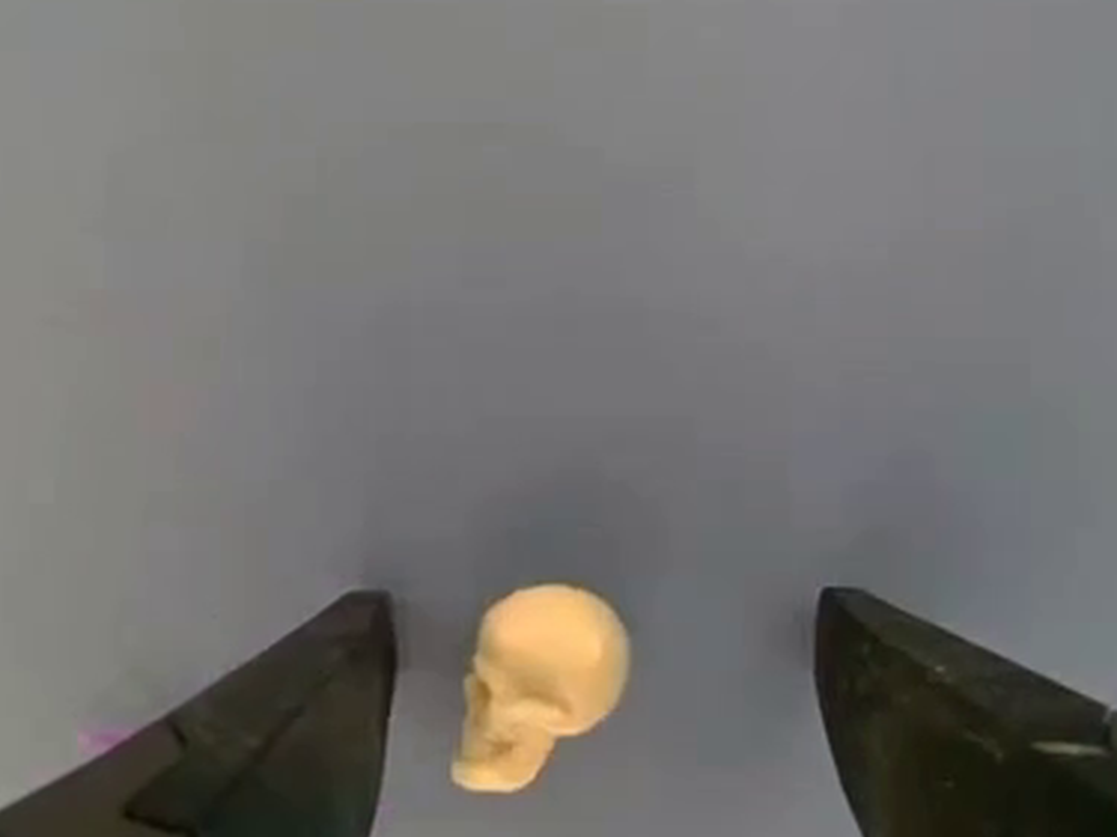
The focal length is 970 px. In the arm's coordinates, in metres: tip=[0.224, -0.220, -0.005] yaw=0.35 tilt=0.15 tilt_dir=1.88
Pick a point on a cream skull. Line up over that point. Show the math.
Cream skull: at (555, 650)
Where the gripper would land: (597, 653)
Error right in the picture ≈ -0.006 m
Error up in the picture ≈ 0.005 m
Picture right, in the arm's axes = (cos(yaw), sin(yaw)) = (cos(0.35), sin(0.35)) = (0.939, 0.343)
Picture up, in the arm's axes = (-sin(yaw), cos(yaw)) = (-0.343, 0.939)
Move = error right · picture right + error up · picture up = -0.006 · (0.939, 0.343) + 0.005 · (-0.343, 0.939) = (-0.007, 0.003) m
New position = tip + move = (0.224, -0.220) + (-0.007, 0.003) = (0.217, -0.217) m
Distance to move = √((-0.007)² + 0.003²) = 0.008 m
Already lined up (within 0.02 m)? 0.008 < 0.02, so yes
